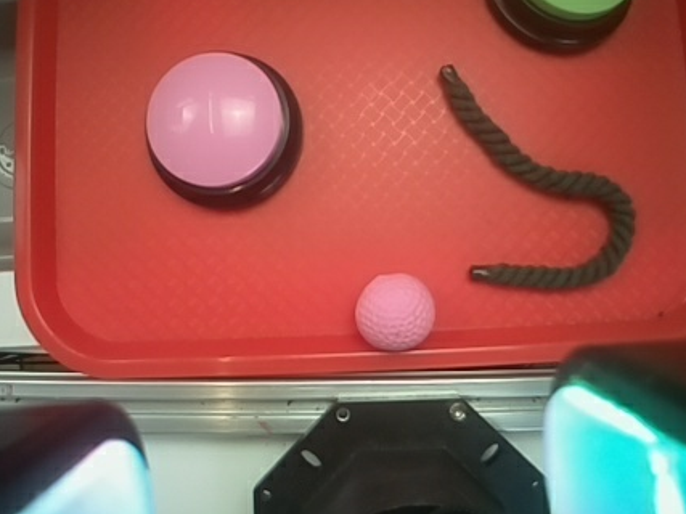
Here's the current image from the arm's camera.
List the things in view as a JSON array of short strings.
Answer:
["red tray", "pink dome button with black base", "green button with black base", "dark green-brown rope", "pink textured ball", "metal rail", "black gripper parts"]
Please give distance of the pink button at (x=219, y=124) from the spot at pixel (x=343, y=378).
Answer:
roughly 152 millimeters
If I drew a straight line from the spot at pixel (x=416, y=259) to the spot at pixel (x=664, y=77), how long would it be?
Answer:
roughly 187 millimeters
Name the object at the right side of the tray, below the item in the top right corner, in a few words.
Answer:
A dark, twisted piece of rope
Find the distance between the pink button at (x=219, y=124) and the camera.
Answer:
roughly 277 millimeters
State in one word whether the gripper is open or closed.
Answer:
Open
